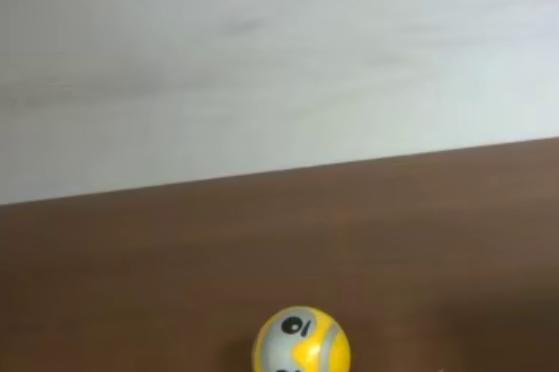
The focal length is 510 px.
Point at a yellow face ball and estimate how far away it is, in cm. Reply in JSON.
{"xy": [303, 346], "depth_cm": 28.1}
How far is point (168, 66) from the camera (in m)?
0.578
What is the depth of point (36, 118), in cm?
60.6
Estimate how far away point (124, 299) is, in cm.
43.8
